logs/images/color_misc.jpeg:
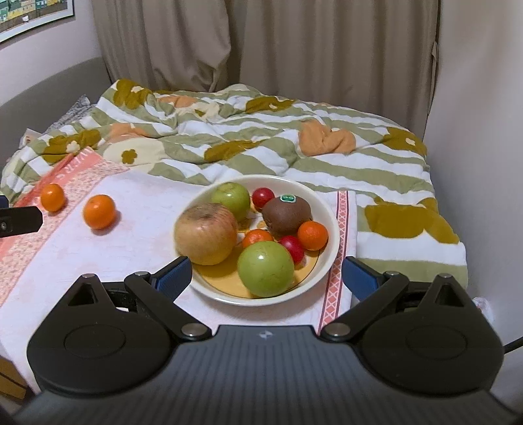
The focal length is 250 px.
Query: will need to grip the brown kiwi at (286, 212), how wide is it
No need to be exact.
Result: 0.06 metres.
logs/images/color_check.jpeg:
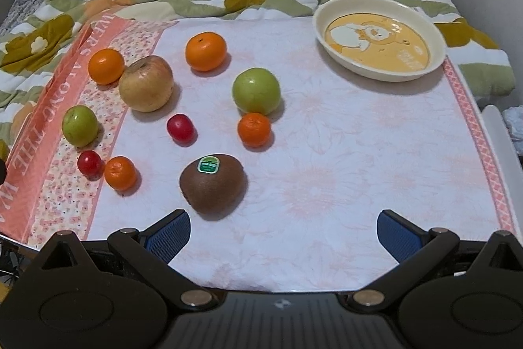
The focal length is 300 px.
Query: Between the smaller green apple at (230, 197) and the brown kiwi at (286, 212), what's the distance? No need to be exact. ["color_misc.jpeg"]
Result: 0.07 metres.
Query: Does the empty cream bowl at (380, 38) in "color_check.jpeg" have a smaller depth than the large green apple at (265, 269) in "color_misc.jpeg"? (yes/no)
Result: No.
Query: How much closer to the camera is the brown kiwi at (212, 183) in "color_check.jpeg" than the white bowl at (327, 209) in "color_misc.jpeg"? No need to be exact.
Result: 0.04 metres.
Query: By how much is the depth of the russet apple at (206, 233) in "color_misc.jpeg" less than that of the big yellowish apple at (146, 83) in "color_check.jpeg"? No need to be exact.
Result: 0.07 metres.
